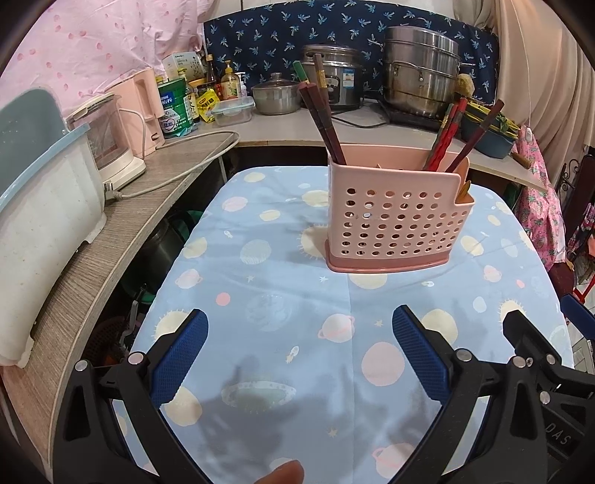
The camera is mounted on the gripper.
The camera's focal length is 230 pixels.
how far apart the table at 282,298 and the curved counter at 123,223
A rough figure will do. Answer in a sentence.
The actual distance between the table at 282,298 and the curved counter at 123,223 is close to 29 cm.
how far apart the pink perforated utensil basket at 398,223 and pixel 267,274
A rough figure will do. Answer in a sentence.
The actual distance between the pink perforated utensil basket at 398,223 and pixel 267,274 is close to 17 cm.
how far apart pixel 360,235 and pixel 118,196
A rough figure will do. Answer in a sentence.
The actual distance between pixel 360,235 and pixel 118,196 is close to 44 cm.
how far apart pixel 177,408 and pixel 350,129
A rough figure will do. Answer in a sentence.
The actual distance between pixel 177,408 and pixel 350,129 is close to 71 cm.
